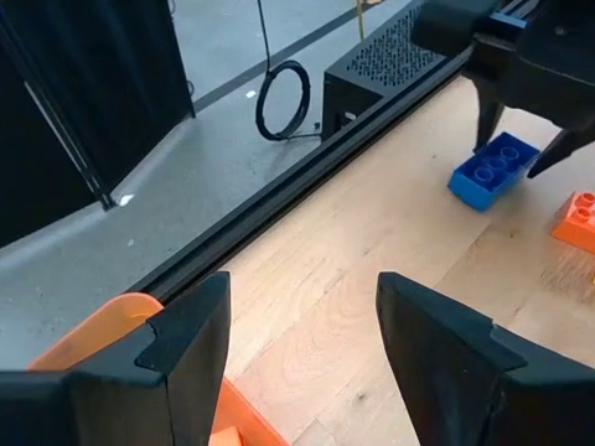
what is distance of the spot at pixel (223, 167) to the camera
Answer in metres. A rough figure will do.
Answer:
That's 1.45 m.
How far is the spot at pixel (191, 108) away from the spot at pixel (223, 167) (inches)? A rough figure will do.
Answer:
They're about 13 in apart.
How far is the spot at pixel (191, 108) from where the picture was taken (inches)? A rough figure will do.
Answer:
Depth: 63 in.
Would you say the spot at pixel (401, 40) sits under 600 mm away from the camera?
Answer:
No.
